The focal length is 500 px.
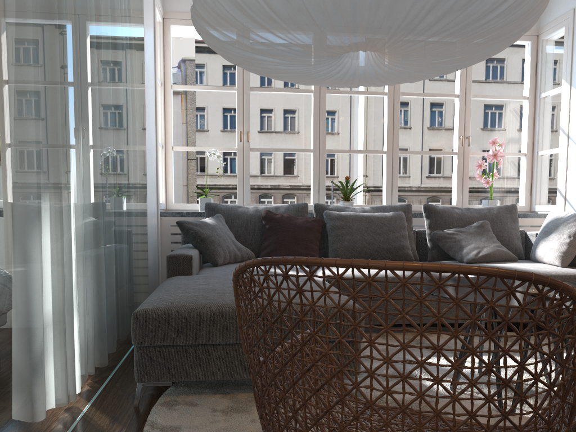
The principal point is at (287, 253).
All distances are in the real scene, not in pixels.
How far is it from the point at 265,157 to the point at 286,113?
5664 millimetres

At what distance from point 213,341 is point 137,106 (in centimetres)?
181

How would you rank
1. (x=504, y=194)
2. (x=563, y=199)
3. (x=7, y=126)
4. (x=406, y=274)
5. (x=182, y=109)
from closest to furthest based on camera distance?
(x=7, y=126)
(x=406, y=274)
(x=563, y=199)
(x=504, y=194)
(x=182, y=109)

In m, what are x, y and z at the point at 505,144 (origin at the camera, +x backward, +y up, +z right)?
(-49.20, 10.74, 21.56)

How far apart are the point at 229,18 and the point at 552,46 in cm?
3112

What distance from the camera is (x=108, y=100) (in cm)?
241

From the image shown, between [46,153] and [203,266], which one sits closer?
[46,153]

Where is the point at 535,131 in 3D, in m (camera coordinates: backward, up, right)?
(-4.72, 1.16, 2.35)

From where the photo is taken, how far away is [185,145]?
59778 millimetres

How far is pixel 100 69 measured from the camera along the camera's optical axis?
2.26 m

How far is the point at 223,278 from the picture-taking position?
2729 mm

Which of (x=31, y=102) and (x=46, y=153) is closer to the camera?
(x=31, y=102)

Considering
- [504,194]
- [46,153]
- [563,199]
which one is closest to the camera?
[46,153]

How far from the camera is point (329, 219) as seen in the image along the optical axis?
3.84m

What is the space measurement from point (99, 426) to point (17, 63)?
127cm

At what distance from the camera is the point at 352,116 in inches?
2222

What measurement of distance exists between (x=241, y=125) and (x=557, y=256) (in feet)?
9.04

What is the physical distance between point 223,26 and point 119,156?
1016 millimetres

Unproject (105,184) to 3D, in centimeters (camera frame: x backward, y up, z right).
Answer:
(-234, 33, -86)

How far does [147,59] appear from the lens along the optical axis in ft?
11.5

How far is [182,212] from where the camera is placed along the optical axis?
163 inches

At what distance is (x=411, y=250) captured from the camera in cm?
394

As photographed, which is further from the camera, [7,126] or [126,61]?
[126,61]
